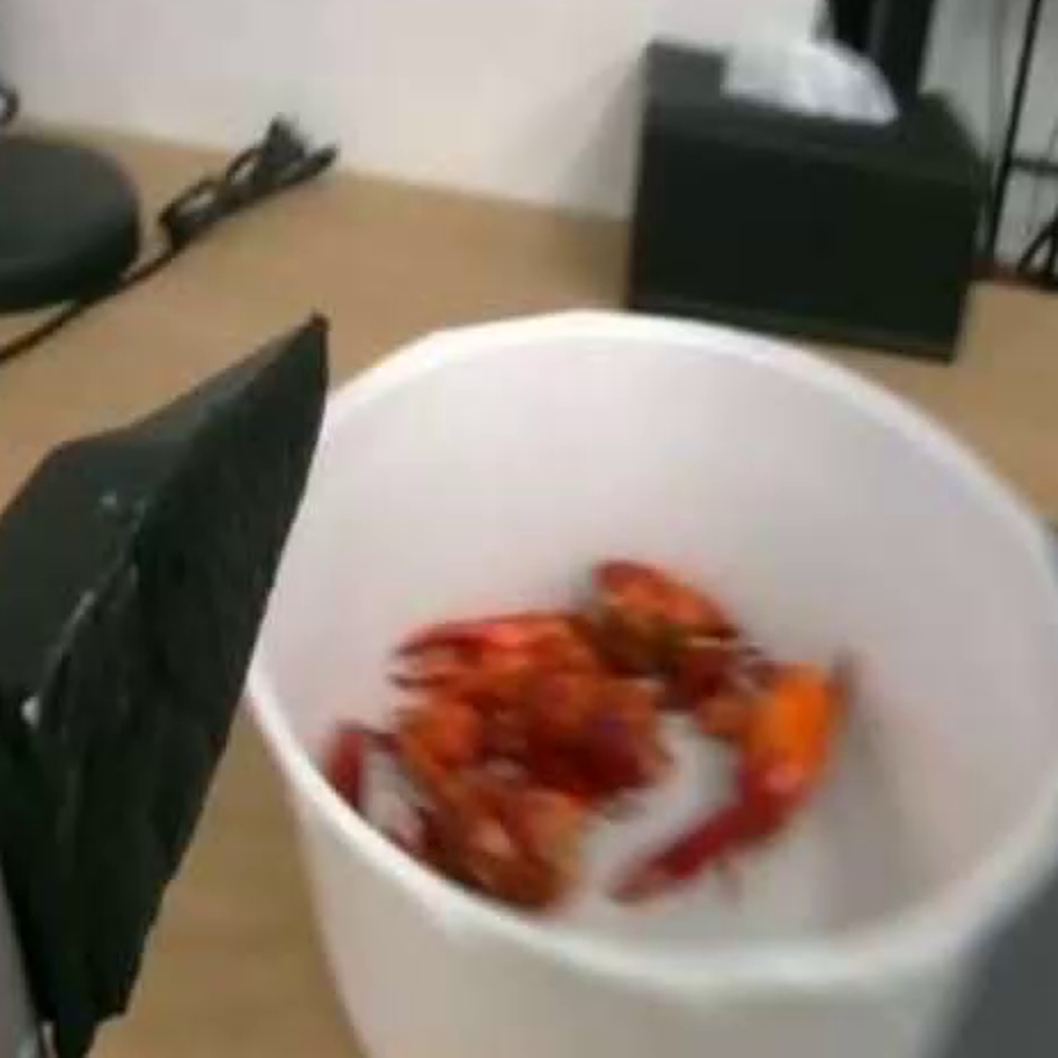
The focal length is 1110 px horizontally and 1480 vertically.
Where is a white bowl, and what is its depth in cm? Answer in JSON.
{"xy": [501, 458], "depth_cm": 39.4}
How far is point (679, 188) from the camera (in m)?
0.625
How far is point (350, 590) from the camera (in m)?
0.340
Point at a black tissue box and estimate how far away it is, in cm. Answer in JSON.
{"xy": [821, 229], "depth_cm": 63.3}
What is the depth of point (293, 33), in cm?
72.9
